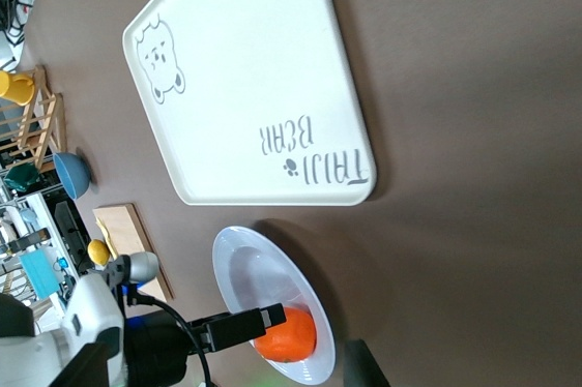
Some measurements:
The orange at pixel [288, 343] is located 0.317 meters from the end effector's fingertips.
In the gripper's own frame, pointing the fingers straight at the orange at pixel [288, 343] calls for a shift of 0.054 meters to the right and 0.137 meters down.
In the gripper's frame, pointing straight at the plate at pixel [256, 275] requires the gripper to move down.
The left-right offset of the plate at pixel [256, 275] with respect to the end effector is 0.018 meters to the right.
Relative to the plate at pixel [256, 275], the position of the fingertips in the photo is lower.
